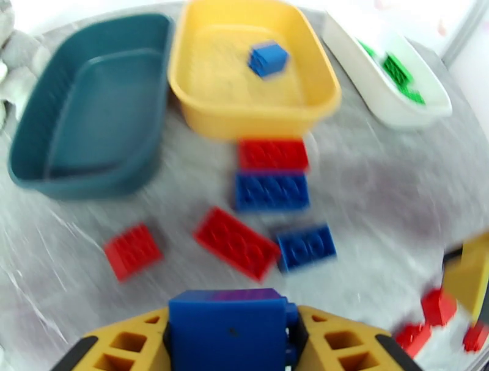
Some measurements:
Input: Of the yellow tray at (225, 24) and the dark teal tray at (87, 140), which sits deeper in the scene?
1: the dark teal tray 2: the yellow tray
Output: 2: the yellow tray
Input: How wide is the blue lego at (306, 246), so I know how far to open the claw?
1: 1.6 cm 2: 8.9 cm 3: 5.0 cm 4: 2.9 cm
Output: 4: 2.9 cm
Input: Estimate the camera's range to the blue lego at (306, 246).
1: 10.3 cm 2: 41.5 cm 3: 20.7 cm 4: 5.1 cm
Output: 3: 20.7 cm
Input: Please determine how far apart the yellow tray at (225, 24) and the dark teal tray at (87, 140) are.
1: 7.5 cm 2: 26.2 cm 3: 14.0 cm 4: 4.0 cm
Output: 2: 26.2 cm
